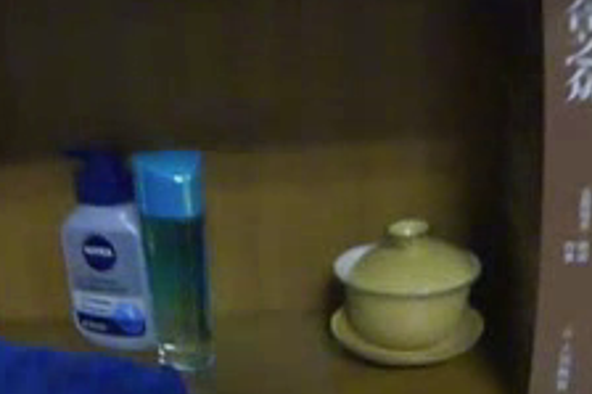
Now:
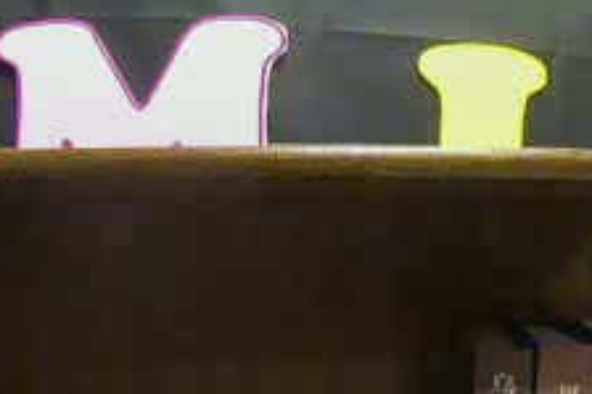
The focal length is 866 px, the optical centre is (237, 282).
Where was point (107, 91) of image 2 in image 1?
out of view
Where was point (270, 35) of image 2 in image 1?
out of view
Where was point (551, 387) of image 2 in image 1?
out of view
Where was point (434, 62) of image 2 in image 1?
out of view
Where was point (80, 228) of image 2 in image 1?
out of view
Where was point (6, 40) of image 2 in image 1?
out of view
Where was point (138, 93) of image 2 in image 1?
out of view
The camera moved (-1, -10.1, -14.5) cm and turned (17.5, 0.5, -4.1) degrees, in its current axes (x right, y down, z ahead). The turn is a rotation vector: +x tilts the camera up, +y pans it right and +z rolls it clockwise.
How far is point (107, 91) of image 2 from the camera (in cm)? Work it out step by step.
Match in image 1: out of view, so can't triangulate
Depth: about 103.7 cm
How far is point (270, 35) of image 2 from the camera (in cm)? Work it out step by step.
Match in image 1: out of view, so can't triangulate
Depth: about 104.5 cm
